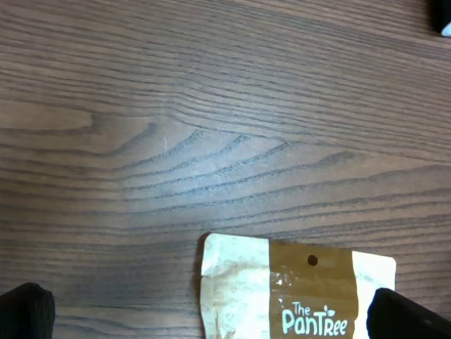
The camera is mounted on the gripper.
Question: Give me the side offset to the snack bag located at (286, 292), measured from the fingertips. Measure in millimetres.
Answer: 51 mm to the right to line up with the snack bag located at (286, 292).

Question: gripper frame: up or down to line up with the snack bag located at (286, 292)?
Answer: In the end effector's frame, the vertical direction toward the snack bag located at (286, 292) is down.

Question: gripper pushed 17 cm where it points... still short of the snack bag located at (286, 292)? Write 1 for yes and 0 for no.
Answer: 0

